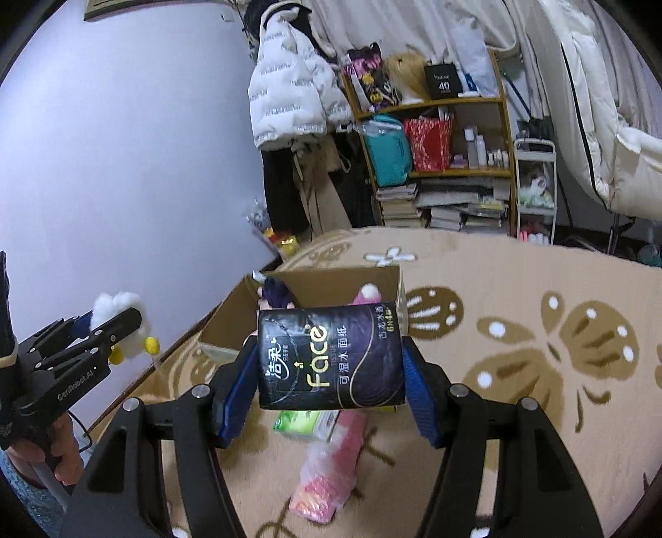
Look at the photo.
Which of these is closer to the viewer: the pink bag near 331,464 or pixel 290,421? the pink bag near 331,464
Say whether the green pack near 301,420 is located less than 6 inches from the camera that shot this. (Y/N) N
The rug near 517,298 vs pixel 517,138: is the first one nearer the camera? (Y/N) Y
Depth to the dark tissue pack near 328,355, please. 3.9 inches
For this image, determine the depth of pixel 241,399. 3.0 inches
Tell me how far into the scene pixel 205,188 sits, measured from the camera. 43.3 inches
